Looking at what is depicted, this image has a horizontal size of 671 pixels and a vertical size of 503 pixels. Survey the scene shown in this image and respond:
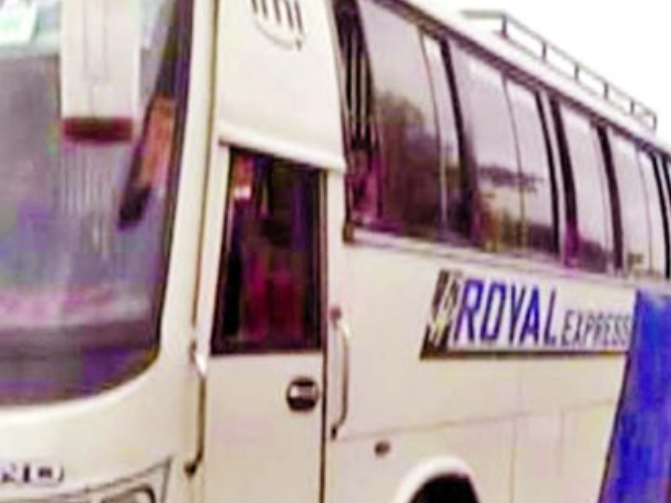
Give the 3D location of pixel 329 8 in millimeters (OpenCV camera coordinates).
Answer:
(-19, -910, 5066)

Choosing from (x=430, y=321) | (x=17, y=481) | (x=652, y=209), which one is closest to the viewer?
(x=17, y=481)

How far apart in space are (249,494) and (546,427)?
326 cm

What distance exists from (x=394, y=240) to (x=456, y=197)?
79 centimetres

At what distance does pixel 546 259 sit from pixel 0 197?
3774 millimetres

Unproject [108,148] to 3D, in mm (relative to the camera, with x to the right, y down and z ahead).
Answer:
(-675, -304, 4026)

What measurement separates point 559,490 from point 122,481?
13.5 ft

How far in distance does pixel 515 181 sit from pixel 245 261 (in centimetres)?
276

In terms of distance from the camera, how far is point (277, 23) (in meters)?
4.64

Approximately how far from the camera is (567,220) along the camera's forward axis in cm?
755

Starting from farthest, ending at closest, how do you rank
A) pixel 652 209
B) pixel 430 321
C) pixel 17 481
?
1. pixel 652 209
2. pixel 430 321
3. pixel 17 481

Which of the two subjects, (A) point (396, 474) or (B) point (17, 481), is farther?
(A) point (396, 474)

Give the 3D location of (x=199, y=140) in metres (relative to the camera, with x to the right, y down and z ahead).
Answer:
(-0.42, -0.34, 4.15)

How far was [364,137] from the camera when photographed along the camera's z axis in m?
5.19

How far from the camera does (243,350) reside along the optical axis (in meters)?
4.29

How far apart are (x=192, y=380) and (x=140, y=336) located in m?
0.23

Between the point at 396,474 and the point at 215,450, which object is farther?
the point at 396,474

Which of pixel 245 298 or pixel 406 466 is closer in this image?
pixel 245 298

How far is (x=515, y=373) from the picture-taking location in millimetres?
6721

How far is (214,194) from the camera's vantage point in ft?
13.7

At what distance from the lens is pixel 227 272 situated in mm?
4235

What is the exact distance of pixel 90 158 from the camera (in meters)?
4.02

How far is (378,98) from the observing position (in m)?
5.39
